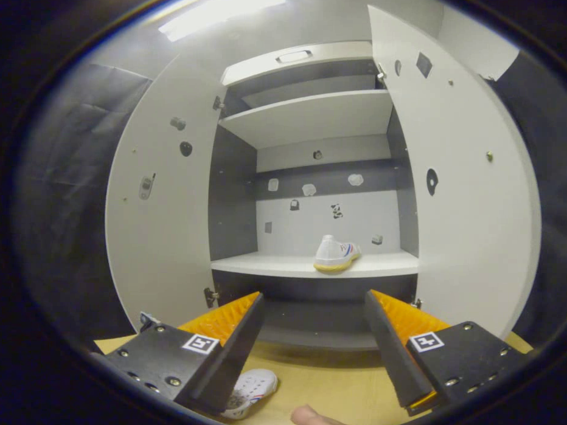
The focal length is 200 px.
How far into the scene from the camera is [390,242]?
21.70 inches

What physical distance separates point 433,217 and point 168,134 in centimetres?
53.2

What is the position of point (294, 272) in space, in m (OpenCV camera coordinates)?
(0.019, 0.132, 0.365)

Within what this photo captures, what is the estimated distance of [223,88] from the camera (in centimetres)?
49.7

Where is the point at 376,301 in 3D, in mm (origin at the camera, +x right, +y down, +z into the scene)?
(65, 74, 116)

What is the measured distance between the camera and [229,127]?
56.2cm

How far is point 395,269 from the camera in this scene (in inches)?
11.62

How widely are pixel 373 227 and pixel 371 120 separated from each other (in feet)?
1.285

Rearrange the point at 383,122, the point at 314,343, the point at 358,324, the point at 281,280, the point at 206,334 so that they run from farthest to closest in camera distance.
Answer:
the point at 281,280 > the point at 383,122 > the point at 358,324 > the point at 314,343 > the point at 206,334

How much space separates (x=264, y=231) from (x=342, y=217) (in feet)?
0.952

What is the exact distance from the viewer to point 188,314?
348 mm

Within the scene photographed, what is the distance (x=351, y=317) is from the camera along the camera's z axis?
0.421m

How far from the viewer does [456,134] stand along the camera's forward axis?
0.122 metres

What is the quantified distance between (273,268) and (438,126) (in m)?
0.408

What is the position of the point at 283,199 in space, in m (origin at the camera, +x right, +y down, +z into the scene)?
(-0.002, -0.052, 0.698)

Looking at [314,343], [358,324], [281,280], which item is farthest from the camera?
[281,280]

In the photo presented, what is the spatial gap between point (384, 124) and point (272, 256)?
599mm

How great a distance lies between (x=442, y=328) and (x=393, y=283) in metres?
0.545

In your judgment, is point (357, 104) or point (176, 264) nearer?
point (176, 264)

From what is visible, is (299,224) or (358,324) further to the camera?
(299,224)

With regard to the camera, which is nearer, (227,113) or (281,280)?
(227,113)

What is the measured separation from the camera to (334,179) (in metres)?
0.635

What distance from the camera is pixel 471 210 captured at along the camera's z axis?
4.65 inches
